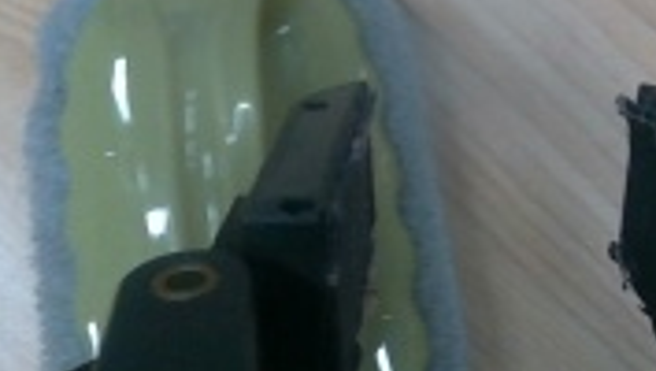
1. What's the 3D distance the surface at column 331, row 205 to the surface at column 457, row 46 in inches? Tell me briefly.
approx 4.6 in
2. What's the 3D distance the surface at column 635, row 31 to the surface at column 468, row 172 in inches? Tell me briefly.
approx 2.1 in
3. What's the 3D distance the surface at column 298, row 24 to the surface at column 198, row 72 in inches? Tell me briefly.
approx 1.1 in
